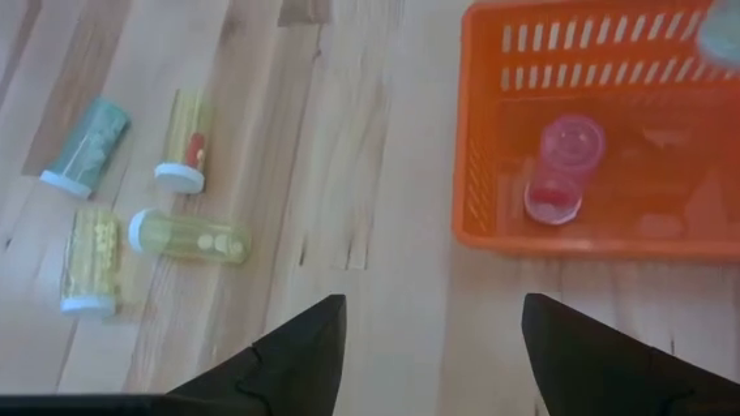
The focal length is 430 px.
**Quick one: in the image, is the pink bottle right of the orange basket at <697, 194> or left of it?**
left

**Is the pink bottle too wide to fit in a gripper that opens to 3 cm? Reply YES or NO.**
NO

